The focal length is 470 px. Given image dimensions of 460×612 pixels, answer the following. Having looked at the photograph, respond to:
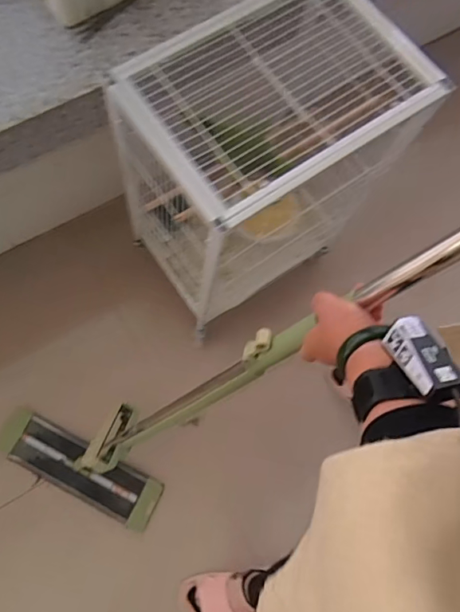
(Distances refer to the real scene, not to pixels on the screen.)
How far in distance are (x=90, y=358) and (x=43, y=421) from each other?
52.5 cm

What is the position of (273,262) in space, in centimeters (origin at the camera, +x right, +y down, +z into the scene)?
(10.6, -11.0, 119.1)

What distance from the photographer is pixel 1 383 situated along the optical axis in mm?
1638

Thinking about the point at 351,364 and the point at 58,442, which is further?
the point at 58,442

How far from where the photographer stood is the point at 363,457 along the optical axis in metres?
0.288

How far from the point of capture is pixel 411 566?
22.1cm

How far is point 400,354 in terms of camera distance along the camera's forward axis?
15.31 inches

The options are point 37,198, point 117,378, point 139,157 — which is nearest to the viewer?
point 139,157

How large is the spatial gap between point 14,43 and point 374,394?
821 millimetres

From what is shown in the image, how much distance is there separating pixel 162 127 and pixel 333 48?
0.312 m

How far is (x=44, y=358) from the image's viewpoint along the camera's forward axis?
65.25 inches

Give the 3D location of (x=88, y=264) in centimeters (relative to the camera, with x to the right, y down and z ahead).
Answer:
(-46.8, -13.9, 151.1)

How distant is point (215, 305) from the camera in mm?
1236

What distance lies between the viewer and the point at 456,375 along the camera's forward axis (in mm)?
362

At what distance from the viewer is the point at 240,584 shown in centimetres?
106.0

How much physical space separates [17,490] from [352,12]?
167.3 cm

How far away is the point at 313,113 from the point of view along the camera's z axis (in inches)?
28.38

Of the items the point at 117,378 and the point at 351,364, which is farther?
the point at 117,378

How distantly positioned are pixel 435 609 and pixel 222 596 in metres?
1.043

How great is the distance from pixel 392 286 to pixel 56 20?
0.743 meters

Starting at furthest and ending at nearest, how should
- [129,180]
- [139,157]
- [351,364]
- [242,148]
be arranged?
[129,180] → [139,157] → [242,148] → [351,364]

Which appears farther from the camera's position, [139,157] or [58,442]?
[58,442]

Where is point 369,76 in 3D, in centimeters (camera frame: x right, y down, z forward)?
(21.5, -35.9, 75.2)
